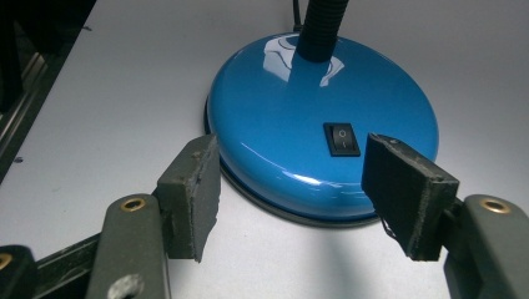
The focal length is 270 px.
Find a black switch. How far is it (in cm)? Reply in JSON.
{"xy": [342, 143], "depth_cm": 13.5}
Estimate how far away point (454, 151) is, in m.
0.175
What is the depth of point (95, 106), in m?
0.168
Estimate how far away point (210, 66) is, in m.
0.200
